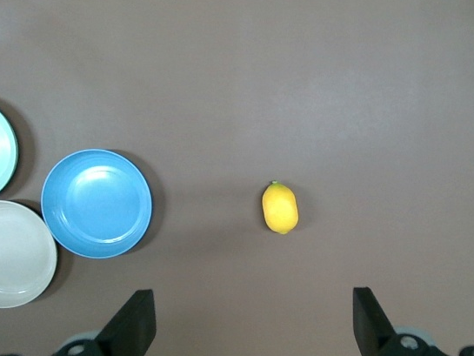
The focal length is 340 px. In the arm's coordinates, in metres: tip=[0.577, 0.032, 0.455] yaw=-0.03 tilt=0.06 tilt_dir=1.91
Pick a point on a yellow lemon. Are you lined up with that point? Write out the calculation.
Yellow lemon: at (279, 207)
Going straight down, the gripper lands at: (273, 189)
Gap right in the picture ≈ 0.010 m
Gap up in the picture ≈ -0.028 m
Picture right, in the arm's axes = (cos(yaw), sin(yaw)) = (cos(-0.03), sin(-0.03)) = (1.000, -0.030)
Picture up, in the arm's axes = (-sin(yaw), cos(yaw)) = (0.030, 1.000)
Move = gap right × picture right + gap up × picture up = 0.010 × (1.000, -0.030) + (-0.028) × (0.030, 1.000) = (0.009, -0.028) m
Goal = tip + move = (0.577, 0.032) + (0.009, -0.028) = (0.586, 0.004) m
Distance to move = √(0.009² + (-0.028)²) = 0.029 m
Lined up (within 0.02 m)? 0.029 ≥ 0.02, so no
